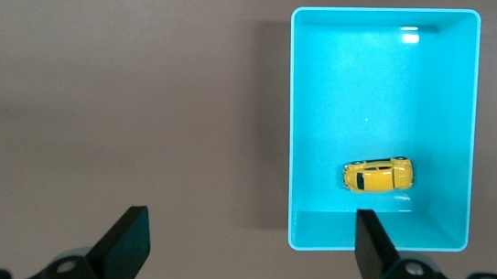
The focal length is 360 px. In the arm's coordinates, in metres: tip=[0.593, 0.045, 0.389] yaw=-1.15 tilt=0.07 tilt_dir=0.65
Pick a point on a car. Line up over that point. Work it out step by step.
Car: pixel (378, 175)
Where the gripper would land: (273, 114)
Offset right in the picture ≈ 0.157 m
Offset up in the picture ≈ -0.091 m
Picture right, in the arm's axes = (cos(yaw), sin(yaw)) = (cos(-1.15), sin(-1.15)) = (0.408, -0.913)
Picture up, in the arm's axes = (-sin(yaw), cos(yaw)) = (0.913, 0.408)
Move = offset right * picture right + offset up * picture up = 0.157 * (0.408, -0.913) + (-0.091) * (0.913, 0.408) = (-0.019, -0.180) m
New position = tip + move = (0.593, 0.045) + (-0.019, -0.180) = (0.574, -0.135) m
Distance to move = sqrt((-0.019)^2 + (-0.180)^2) = 0.181 m
Lined up to begin with (within 0.02 m)? 0.181 >= 0.02, so no
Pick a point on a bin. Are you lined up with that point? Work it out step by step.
Bin: pixel (383, 16)
Where the gripper would land: (273, 114)
Offset right in the picture ≈ 0.153 m
Offset up in the picture ≈ 0.140 m
Picture right, in the arm's axes = (cos(yaw), sin(yaw)) = (cos(-1.15), sin(-1.15)) = (0.408, -0.913)
Picture up, in the arm's axes = (-sin(yaw), cos(yaw)) = (0.913, 0.408)
Move = offset right * picture right + offset up * picture up = 0.153 * (0.408, -0.913) + 0.140 * (0.913, 0.408) = (0.190, -0.083) m
New position = tip + move = (0.593, 0.045) + (0.190, -0.083) = (0.783, -0.038) m
Distance to move = sqrt(0.190^2 + (-0.083)^2) = 0.207 m
Lined up (within 0.02 m)? 0.207 >= 0.02, so no
